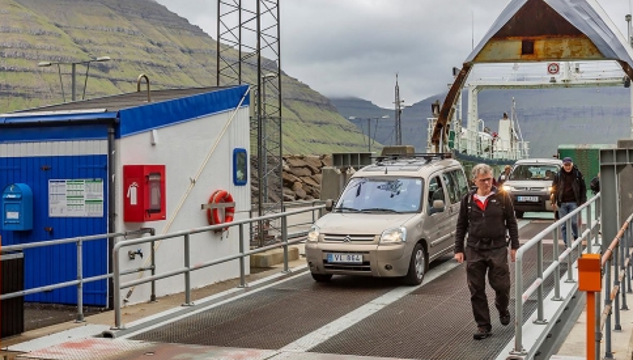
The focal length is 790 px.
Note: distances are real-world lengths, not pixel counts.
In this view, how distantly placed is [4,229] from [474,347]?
733 centimetres

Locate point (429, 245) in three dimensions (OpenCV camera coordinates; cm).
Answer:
(180, 104, 1247)

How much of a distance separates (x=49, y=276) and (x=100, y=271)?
832mm

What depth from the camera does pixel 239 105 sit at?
570 inches

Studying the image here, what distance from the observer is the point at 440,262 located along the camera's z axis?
46.3 feet

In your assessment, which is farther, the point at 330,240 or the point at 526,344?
the point at 330,240

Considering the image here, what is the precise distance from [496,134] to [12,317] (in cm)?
4464

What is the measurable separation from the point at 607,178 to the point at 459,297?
16.1 ft

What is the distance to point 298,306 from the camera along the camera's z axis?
34.8 ft

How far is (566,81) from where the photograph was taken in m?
37.7

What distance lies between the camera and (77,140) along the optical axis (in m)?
11.6

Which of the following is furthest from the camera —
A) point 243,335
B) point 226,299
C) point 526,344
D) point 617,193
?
point 617,193

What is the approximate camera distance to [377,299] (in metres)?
10.9

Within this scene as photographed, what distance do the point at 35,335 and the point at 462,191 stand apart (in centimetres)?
807

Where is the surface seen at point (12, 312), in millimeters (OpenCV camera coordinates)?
(-3512, 1529, 9277)

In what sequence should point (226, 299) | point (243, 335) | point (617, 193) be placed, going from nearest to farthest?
point (243, 335), point (226, 299), point (617, 193)

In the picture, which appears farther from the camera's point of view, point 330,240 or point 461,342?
point 330,240

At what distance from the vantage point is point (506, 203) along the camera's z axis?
28.2 feet

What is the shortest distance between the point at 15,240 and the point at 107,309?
1949 millimetres

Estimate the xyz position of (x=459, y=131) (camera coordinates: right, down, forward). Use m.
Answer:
(7.12, -2.41, 38.91)

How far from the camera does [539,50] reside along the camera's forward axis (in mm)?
15069

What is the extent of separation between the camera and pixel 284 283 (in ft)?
41.4

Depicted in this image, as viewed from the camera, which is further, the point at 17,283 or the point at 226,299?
the point at 226,299
